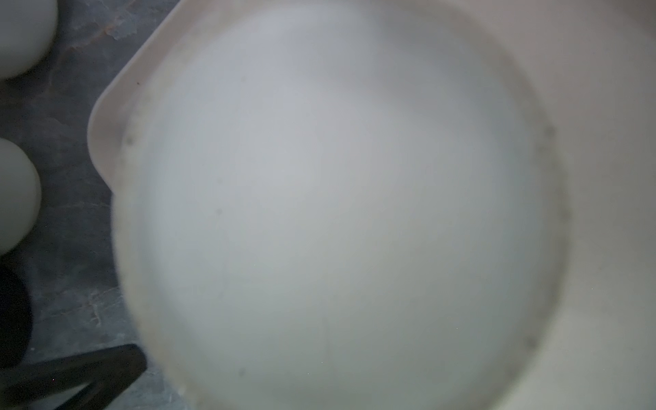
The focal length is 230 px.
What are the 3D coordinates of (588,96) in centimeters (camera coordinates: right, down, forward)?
(13.8, -5.2, 11.7)

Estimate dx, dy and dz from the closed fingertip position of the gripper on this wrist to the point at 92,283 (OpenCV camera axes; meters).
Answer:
(-0.158, 0.002, 0.065)

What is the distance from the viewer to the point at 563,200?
11.7 cm

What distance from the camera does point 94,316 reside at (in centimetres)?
15.8

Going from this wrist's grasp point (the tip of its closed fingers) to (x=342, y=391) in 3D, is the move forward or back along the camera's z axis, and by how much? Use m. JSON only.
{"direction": "back", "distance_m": 0.034}

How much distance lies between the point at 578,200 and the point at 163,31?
0.837ft

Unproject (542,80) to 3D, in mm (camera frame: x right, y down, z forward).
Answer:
(118, -61, 121)

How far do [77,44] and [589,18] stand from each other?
1.075 ft

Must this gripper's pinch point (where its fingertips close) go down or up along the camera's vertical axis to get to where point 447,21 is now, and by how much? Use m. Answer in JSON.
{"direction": "up", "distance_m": 0.147}

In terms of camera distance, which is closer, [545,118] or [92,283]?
[545,118]

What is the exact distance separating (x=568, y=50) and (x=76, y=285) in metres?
0.331

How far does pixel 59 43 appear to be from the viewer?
174mm

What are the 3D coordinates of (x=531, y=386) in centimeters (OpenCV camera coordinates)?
(10.7, 8.7, 11.5)

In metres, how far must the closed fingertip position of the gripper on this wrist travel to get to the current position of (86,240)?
0.180

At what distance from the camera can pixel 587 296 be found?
114mm

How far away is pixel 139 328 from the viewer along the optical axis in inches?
5.59

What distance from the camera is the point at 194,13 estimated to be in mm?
150

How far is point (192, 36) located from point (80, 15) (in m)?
0.103

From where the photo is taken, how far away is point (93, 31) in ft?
0.559

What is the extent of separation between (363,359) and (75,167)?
23.1 centimetres

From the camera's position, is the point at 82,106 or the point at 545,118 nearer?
the point at 545,118

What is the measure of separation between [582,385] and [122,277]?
0.868ft

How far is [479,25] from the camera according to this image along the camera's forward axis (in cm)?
12.7

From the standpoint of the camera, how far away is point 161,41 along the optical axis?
0.487ft

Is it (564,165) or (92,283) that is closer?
(564,165)
